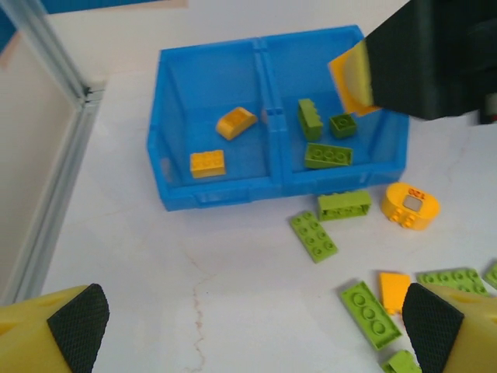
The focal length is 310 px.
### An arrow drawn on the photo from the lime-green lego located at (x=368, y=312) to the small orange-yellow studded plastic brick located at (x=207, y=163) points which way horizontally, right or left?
left

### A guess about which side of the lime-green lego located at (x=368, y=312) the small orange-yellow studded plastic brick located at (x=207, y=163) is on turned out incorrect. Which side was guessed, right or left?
right

